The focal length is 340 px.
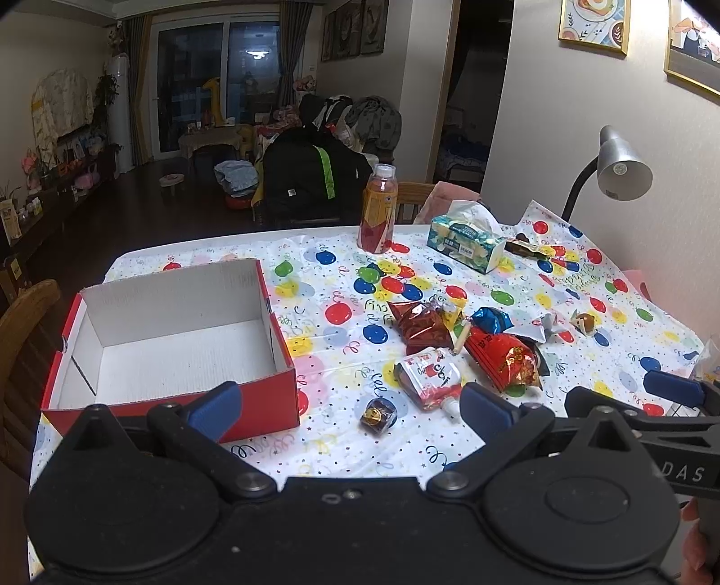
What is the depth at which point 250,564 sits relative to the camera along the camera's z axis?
0.039 meters

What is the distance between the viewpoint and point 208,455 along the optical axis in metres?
0.067

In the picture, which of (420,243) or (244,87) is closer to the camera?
(420,243)

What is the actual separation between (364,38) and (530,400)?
3.070 m

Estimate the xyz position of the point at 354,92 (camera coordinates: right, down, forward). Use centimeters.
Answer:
(0.9, -198.8, 266.2)

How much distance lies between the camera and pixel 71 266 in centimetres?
176.6

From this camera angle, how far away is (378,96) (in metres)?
2.215

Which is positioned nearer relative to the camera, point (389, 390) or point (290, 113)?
point (389, 390)

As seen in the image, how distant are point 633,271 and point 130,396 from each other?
3.769 feet

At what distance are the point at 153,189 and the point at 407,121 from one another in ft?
8.571

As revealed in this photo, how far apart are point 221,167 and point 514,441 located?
9.307 feet

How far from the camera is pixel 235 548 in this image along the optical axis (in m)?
0.041

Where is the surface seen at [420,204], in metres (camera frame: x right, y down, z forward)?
(0.229, -0.347, 1.097)

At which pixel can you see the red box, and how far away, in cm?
(180,342), 44.6 cm

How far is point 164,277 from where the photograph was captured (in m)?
0.403

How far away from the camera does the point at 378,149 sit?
2.077 m

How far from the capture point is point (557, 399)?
1.366 ft

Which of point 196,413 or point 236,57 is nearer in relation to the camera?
point 196,413
